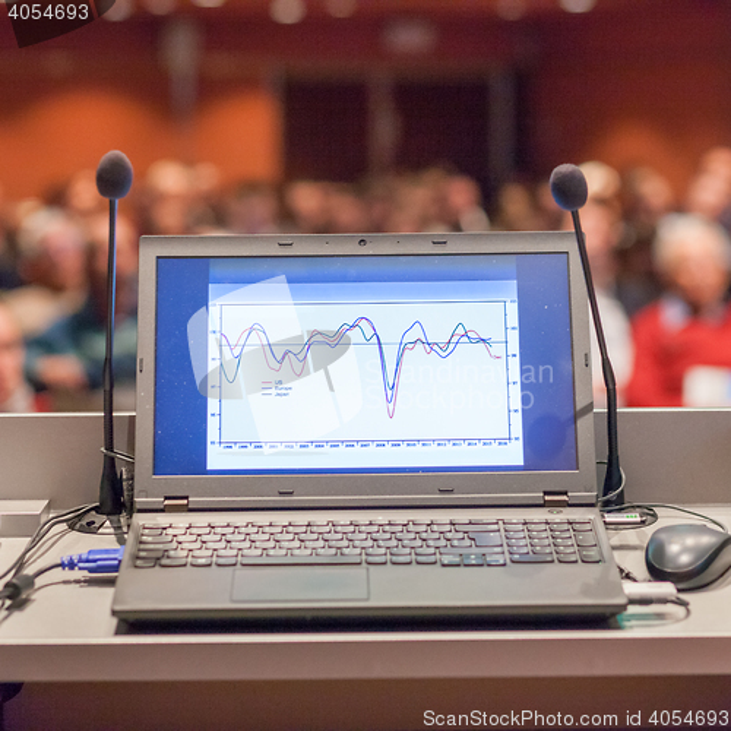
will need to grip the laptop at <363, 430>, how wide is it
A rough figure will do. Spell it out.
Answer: Thirty-seven centimetres.
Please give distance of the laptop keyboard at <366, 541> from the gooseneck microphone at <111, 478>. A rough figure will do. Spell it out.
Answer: Twenty-five centimetres.
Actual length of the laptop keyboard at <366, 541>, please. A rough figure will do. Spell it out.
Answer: Thirty-five centimetres.
